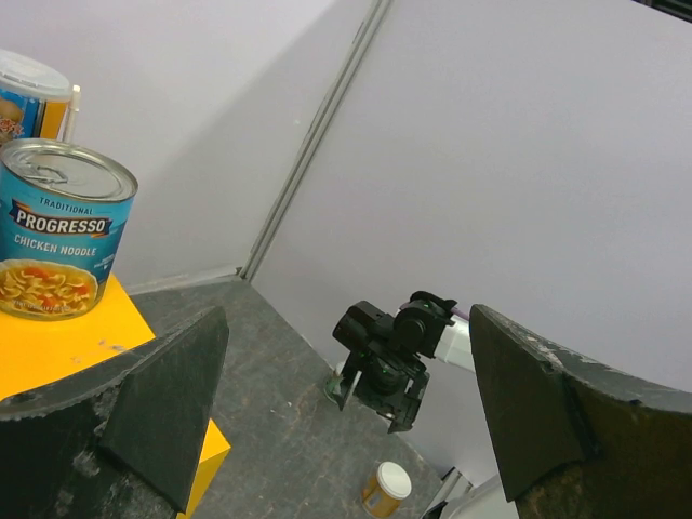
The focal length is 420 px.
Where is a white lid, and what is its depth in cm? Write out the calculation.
Position in the image: (393, 478)
Endpoints: (379, 465), (408, 494)
Size in pixels = sqrt((408 - 379)**2 + (494 - 465)**2) = 41 px
Physical size ~ 6.7 cm
Depth = focal length * physical size / size in pixels = 420 * 6.7 / 41 = 68.6 cm
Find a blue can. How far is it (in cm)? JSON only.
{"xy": [66, 195], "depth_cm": 27.3}
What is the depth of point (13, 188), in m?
0.27
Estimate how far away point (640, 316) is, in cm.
72.6
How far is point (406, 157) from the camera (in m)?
0.93
